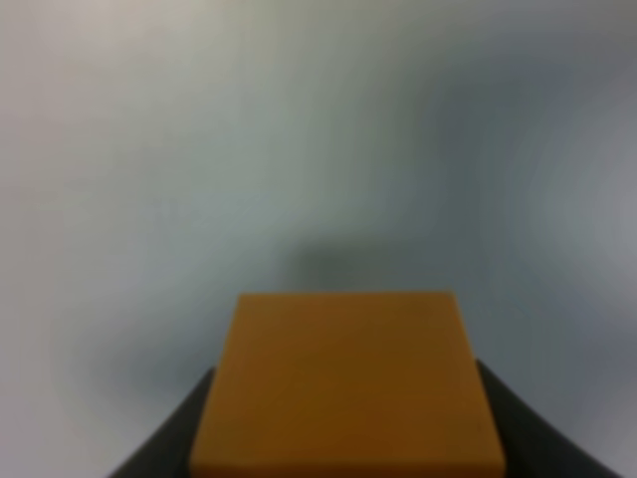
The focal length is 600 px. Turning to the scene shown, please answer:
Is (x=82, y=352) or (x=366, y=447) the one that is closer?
(x=366, y=447)

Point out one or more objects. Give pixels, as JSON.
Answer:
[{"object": "loose orange cube", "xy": [347, 383]}]

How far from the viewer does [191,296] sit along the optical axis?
0.152m

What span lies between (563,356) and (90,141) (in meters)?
0.136

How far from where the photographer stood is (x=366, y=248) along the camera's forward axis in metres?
0.151

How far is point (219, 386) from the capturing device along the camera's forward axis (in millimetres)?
102

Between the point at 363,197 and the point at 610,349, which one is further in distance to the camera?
the point at 610,349

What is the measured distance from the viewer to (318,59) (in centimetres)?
13.4

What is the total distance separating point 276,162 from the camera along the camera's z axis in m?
0.141

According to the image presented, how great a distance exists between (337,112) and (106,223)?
0.060m

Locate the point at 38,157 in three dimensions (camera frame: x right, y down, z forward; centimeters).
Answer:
(-6.2, -1.9, 13.5)

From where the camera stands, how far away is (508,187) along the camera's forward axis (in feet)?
0.489

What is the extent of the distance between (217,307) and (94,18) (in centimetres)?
7.2

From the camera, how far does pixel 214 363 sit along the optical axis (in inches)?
6.30

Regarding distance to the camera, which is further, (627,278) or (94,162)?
(627,278)

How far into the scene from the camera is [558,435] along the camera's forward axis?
9.7cm

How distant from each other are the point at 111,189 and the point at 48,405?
0.063m

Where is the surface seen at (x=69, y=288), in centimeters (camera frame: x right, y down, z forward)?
(-6.0, 1.1, 14.8)
